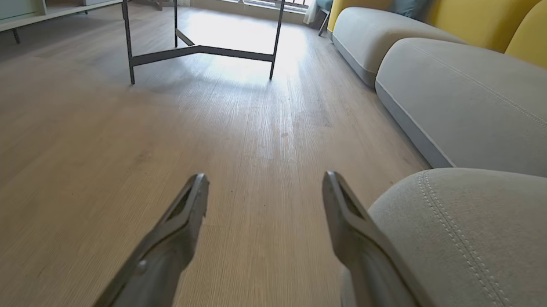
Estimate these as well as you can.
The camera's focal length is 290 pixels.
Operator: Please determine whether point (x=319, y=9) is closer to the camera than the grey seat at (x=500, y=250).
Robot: no
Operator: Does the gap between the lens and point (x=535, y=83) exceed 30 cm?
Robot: yes
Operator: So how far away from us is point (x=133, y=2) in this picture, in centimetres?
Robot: 285.5 cm
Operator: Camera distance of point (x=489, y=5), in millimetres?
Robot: 1529 mm
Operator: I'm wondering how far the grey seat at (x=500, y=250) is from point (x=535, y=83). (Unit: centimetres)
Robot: 77.9 cm
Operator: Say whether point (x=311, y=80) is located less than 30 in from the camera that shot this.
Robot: no
